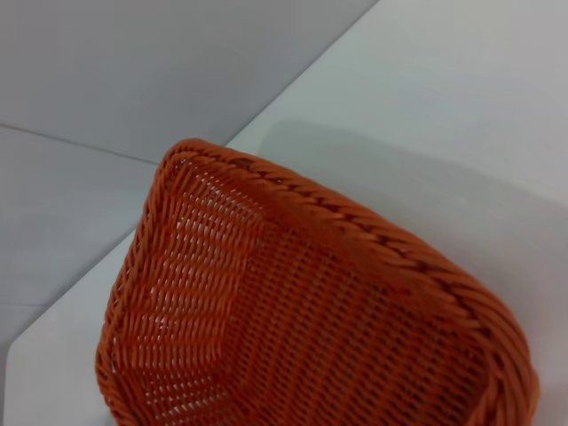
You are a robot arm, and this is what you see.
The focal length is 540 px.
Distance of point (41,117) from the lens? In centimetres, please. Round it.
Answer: The camera is 42cm from point (41,117).
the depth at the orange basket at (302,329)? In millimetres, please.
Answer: The depth is 397mm.
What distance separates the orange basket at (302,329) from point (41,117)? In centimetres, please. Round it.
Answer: 26cm or so.
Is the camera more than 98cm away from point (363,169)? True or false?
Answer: false
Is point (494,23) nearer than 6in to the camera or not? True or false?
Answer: false
